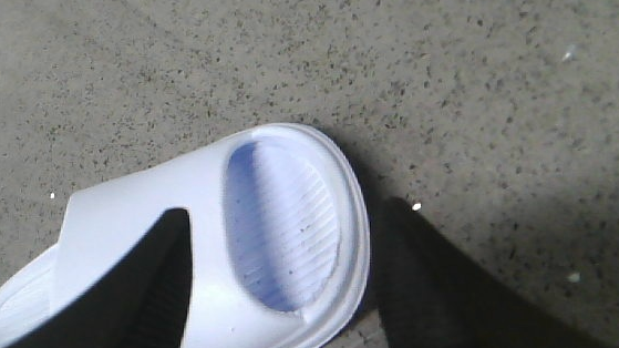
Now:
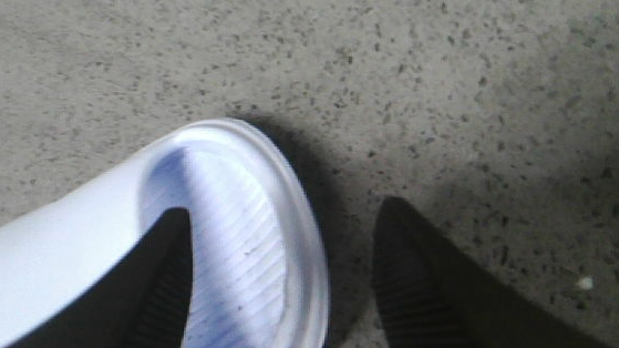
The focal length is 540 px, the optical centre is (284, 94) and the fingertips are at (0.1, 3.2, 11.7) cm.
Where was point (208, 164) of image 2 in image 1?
[277, 156]
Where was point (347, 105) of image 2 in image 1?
[395, 127]
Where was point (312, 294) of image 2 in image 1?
[358, 259]
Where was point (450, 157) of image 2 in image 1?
[476, 175]
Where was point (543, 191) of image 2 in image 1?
[548, 206]
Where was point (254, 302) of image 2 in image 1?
[304, 267]
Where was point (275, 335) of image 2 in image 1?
[324, 286]
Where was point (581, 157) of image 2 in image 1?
[580, 183]
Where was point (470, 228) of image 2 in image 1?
[487, 230]
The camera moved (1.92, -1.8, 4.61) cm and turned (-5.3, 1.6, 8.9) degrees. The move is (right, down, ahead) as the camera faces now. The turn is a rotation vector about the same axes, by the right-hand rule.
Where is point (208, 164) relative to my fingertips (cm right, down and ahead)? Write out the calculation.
In image 1: (277, 156)
Lens distortion: small
With the camera's turn undone = (277, 156) rotated by (5.3, -1.6, -8.9) degrees = (268, 107)
Parallax in x = 268 − 208 = 60 px
Pixels from centre = 268 − 284 = -16 px
Depth = (focal length × move right − pixels from centre × move ahead) / parallax = (540 × 1.92 − (-16) × 4.61) / 60 = (1036.8 − (-73.76)) / 60 = 1110.56 / 60 = 18.5 cm
Right of the camera = (x − centre x) × depth / focal length = (208 − 284) × 18.5 / 540 = -2.6 cm
Down from the camera = (y − centre y) × depth / focal length = (164 − 94) × 18.5 / 540 = 2.4 cm
From the fingertips = (right, down, depth) − fingertips = (-2.6, 2.4, 18.5) − (0.1, 3.2, 11.7) = (-2.7, -0.8, 6.8) cm
Would the fingertips close on that exact spot? no
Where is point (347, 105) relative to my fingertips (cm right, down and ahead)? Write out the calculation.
In image 1: (395, 127)
Lens distortion: small
With the camera's turn undone = (395, 127) rotated by (5.3, -1.6, -8.9) degrees = (379, 61)
Parallax in y = 61 − 105 = -44 px
Pixels from centre = 61 − 94 = -33 px
Depth = (focal length × move down − pixels from centre × move ahead) / parallax = (540 × (-1.8) − (-33) × 4.61) / (-44) = (-972 − (-152.13)) / (-44) = -819.87 / (-44) = 18.6 cm
Right of the camera = (x − centre x) × depth / focal length = (347 − 284) × 18.6 / 540 = 2.2 cm
Down from the camera = (y − centre y) × depth / focal length = (105 − 94) × 18.6 / 540 = 0.4 cm
From the fingertips = (right, down, depth) − fingertips = (2.2, 0.4, 18.6) − (0.1, 3.2, 11.7) = (2.1, -2.8, 6.9) cm
Would the fingertips close on that exact spot? no
